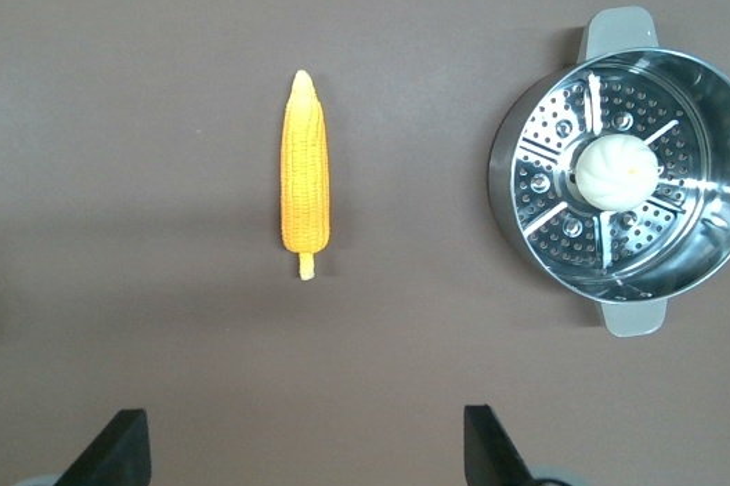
Input: i need the depth for the corn
A: 0.251 m
B: 1.085 m
C: 0.522 m
Output: C
Input: The corn width?
A: 0.020 m
B: 0.031 m
C: 0.047 m
D: 0.070 m
Output: C
Input: How long is the corn in reality?
A: 0.210 m
B: 0.100 m
Output: A
